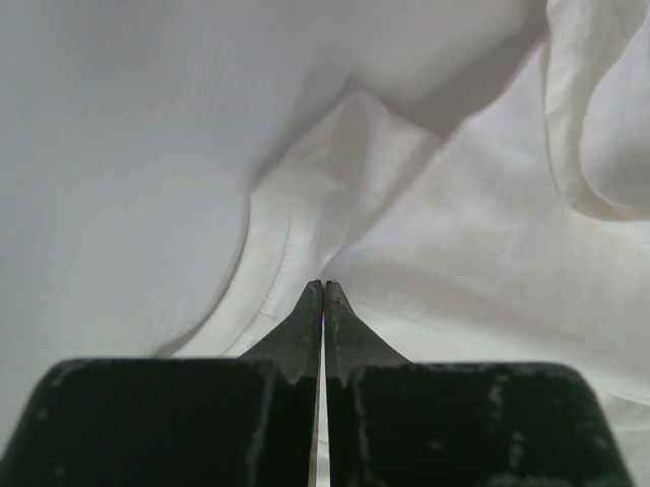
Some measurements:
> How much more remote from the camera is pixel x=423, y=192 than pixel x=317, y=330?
about 3.5 in
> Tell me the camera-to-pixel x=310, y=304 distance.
about 4.7 in
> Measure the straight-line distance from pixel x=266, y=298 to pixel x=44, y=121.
about 5.6 in
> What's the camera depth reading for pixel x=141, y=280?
about 8.7 in
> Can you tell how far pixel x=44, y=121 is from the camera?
about 7.6 in
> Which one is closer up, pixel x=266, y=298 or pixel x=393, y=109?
pixel x=393, y=109
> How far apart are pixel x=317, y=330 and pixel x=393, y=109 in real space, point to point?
about 4.6 in
